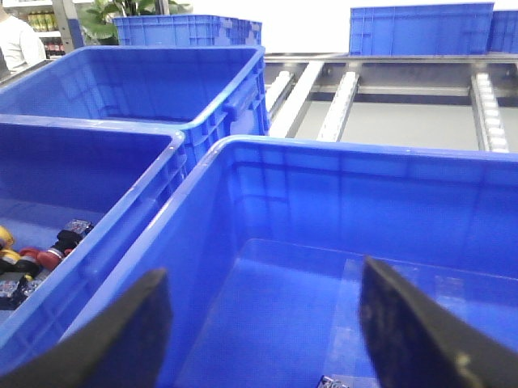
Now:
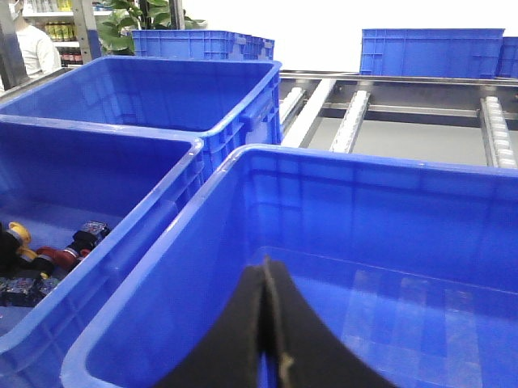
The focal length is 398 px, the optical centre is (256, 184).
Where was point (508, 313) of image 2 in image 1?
[500, 298]
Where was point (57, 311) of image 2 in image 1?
[33, 321]
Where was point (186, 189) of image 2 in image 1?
[168, 185]
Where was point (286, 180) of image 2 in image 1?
[272, 171]
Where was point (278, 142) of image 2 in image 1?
[266, 130]
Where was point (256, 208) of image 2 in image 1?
[242, 200]
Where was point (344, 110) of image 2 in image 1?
[333, 93]
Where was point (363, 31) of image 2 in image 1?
[351, 10]
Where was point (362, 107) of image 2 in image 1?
[351, 89]
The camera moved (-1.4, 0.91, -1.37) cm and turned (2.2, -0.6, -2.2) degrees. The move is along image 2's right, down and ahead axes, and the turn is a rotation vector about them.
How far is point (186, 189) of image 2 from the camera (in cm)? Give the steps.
In image 1: (168, 185)
Lens distortion: small
With the camera's turn undone = (168, 185) rotated by (-2.2, 0.6, 2.2) degrees = (172, 197)
Parallax in x = 172 - 186 = -14 px
Pixels from centre = 172 - 256 = -84 px
Depth = (focal length * move right - pixels from centre * move ahead) / parallax = (398 * (-1.4) - (-84) * (-1.37)) / (-14) = (-557.2 - 115.08) / (-14) = -672.28 / (-14) = 48.0 cm
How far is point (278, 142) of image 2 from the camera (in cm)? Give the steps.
In image 1: (266, 130)
Lens distortion: small
With the camera's turn undone = (266, 130) rotated by (-2.2, 0.6, 2.2) degrees = (272, 146)
Parallax in x = 272 - 278 = -6 px, too small to triangulate
Depth by eye: about 81.6 cm
